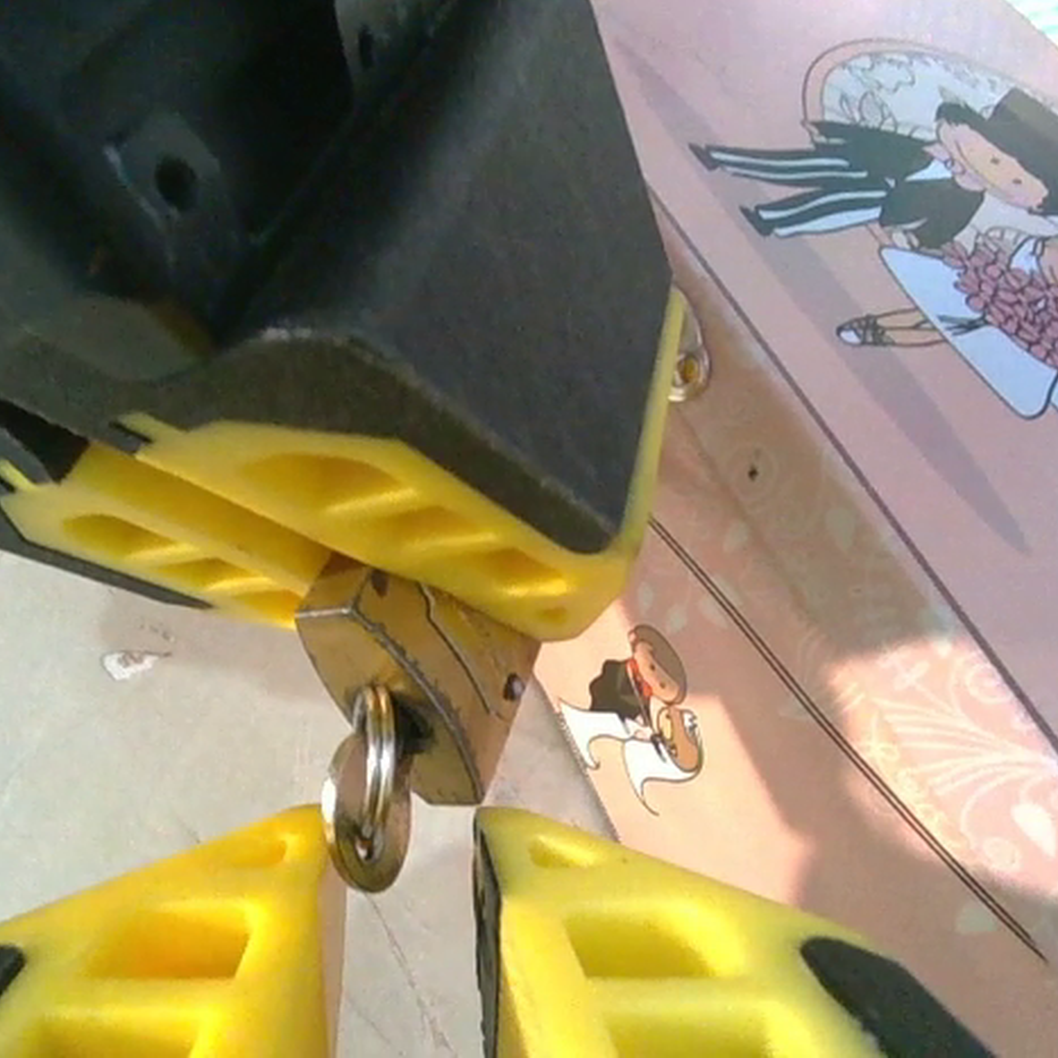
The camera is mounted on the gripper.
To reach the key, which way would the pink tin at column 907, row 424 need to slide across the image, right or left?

left

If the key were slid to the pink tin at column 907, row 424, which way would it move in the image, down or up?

up

